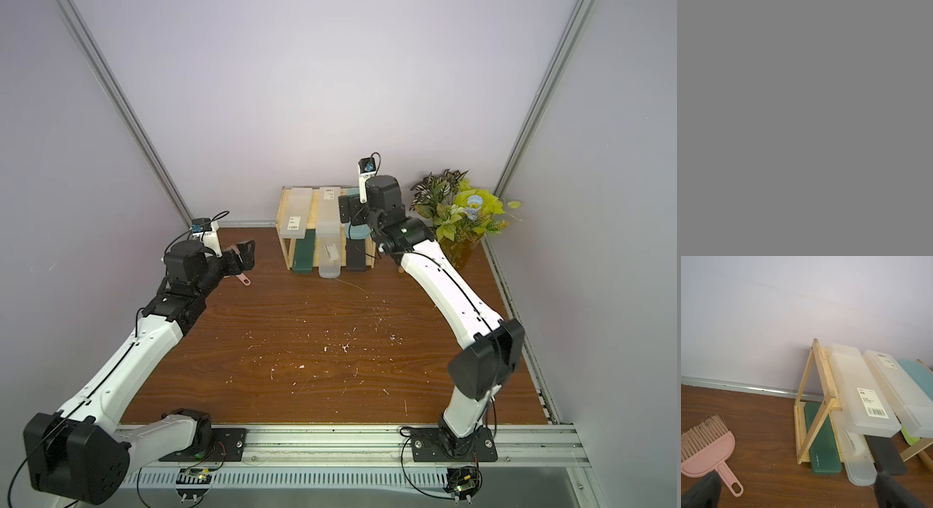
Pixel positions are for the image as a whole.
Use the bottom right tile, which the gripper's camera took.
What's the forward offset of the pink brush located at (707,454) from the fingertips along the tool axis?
186 millimeters

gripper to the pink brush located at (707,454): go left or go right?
left

